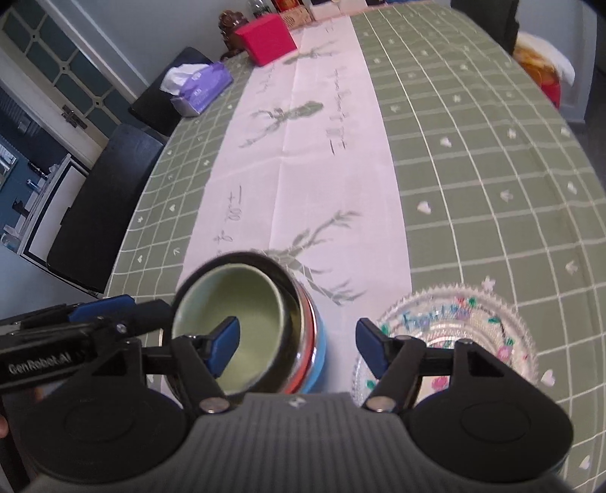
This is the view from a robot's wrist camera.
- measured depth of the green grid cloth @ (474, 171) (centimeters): 26.9
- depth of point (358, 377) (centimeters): 22.7
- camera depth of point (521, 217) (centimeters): 22.2
